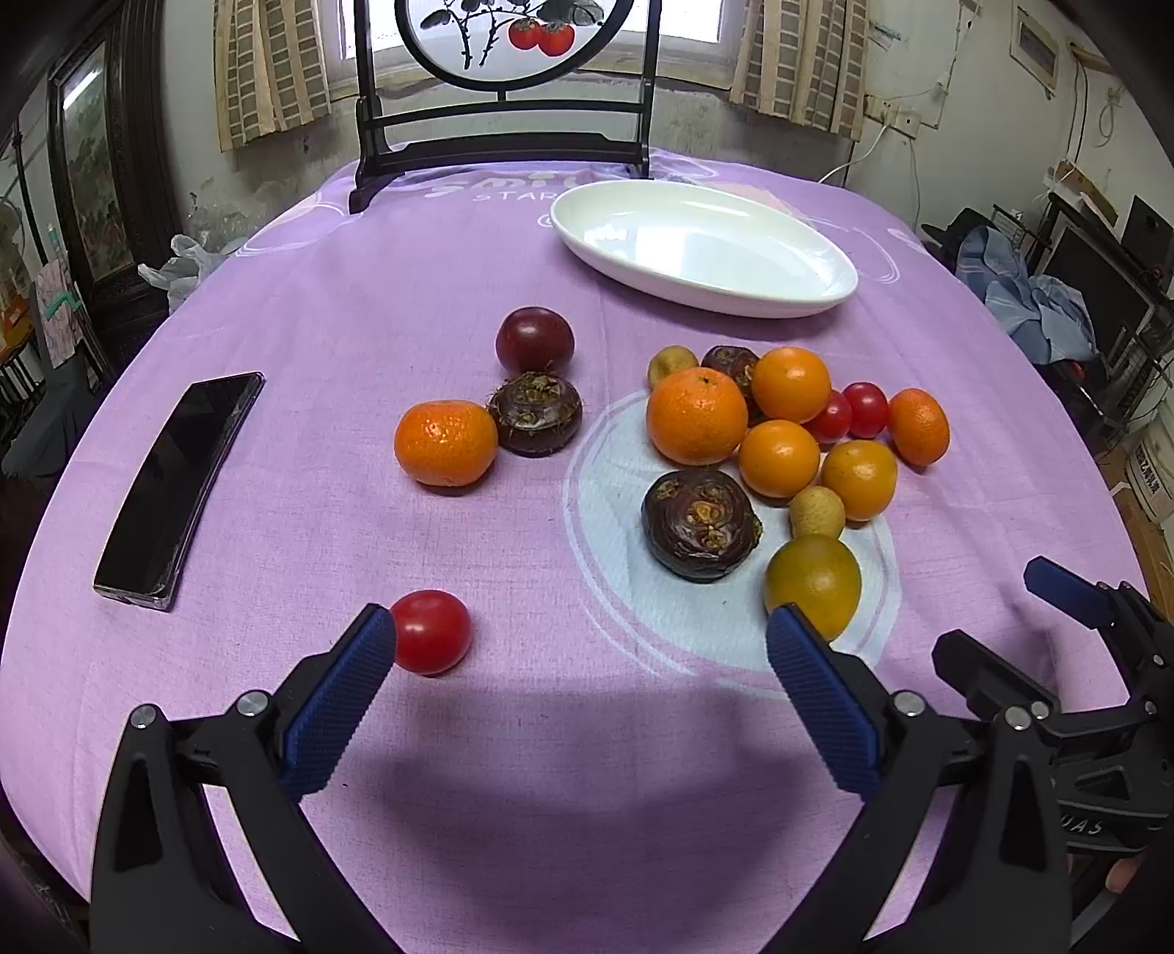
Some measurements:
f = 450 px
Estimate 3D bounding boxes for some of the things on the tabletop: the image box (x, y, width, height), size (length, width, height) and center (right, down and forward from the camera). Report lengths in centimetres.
1. dark brown water chestnut: [642, 468, 120, 114]; [4.2, 3.9, 2.2]; [4.1, 2.0, 16.8] cm

